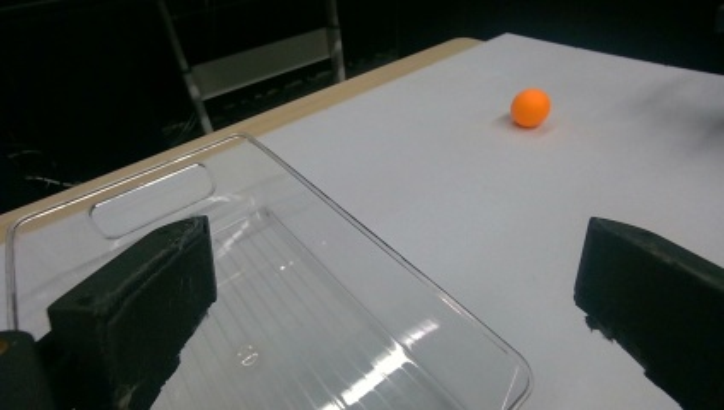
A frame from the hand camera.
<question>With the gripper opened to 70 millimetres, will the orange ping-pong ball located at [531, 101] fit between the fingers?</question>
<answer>yes</answer>
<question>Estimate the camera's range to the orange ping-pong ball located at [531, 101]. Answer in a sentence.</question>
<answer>I'd estimate 399 millimetres.</answer>
